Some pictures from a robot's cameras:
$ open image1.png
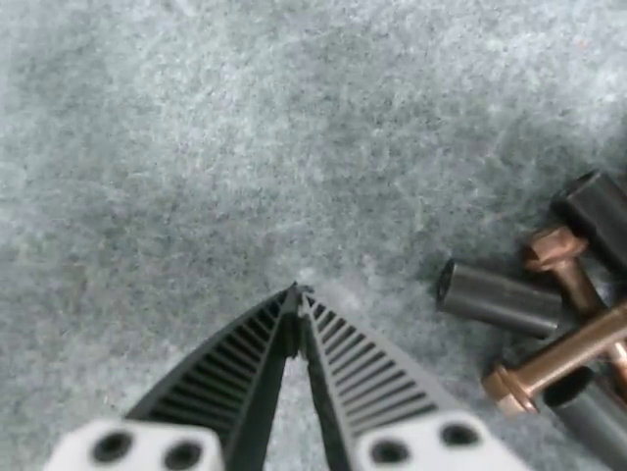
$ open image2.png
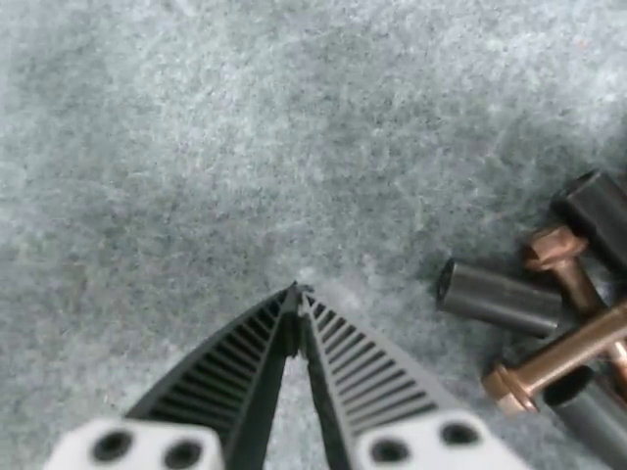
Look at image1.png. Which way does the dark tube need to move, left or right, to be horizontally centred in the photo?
Left.
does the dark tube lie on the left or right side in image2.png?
Right.
